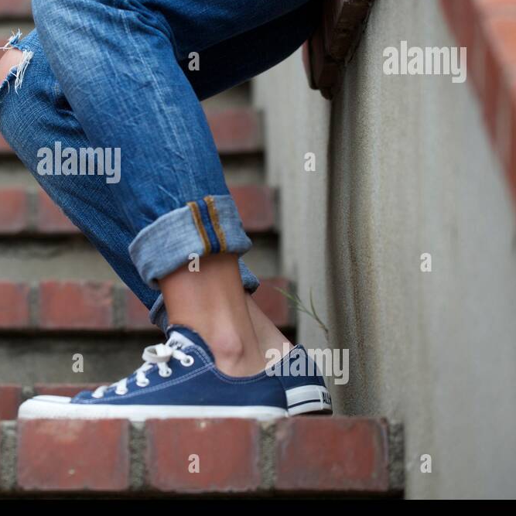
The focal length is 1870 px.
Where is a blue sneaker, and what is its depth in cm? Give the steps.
Pixel: (170, 390)
Opposite edges: (19, 405), (281, 381)
Size in the image = √((281 − 19)² + (405 − 381)²) = 263 px
Real size ≈ 25.4 cm
Depth = focal length × real size ÷ size in the image = 1870 × 25.4 ÷ 263 = 180.6 cm
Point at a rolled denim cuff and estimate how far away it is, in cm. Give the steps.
Pixel: (188, 237)
Opposite edges: (132, 261), (239, 214)
Size in the image = √((239 − 132)² + (261 − 214)²) = 117 px
Real size ≈ 11.1 cm
Depth = focal length × real size ÷ size in the image = 1870 × 11.1 ÷ 117 = 177.4 cm
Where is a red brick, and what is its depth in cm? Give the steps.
Pixel: (203, 455)
Opposite edges: (145, 454), (259, 457)
Size in the image = √((259 − 145)² + (457 − 454)²) = 114 px
Real size ≈ 10.6 cm
Depth = focal length × real size ÷ size in the image = 1870 × 10.6 ÷ 114 = 173.9 cm
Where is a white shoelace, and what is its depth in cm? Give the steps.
Pixel: (150, 360)
Opposite edges: (93, 398), (182, 350)
Size in the image = √((182 − 93)² + (398 − 350)²) = 101 px
Real size ≈ 9.7 cm
Depth = focal length × real size ÷ size in the image = 1870 × 9.7 ÷ 101 = 179.6 cm
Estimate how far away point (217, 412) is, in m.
1.803
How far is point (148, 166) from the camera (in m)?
1.802
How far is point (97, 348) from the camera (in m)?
2.566
